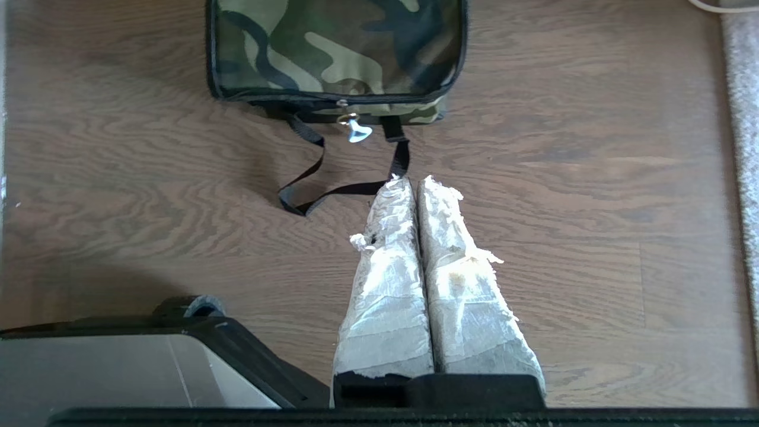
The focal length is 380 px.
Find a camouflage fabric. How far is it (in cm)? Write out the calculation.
Pixel: (346, 48)
Edge pixels: (212, 51), (461, 51)
Apparent size = 461 − 212 = 249 px
True size ≈ 29.9 cm
Distance = focal length × true size ÷ apparent size = 380 × 29.9 ÷ 249 = 45.6 cm
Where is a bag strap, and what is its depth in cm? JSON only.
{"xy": [364, 188], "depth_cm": 59.5}
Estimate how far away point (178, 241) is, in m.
0.636
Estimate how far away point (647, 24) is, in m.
0.583
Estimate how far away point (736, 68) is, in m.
0.567
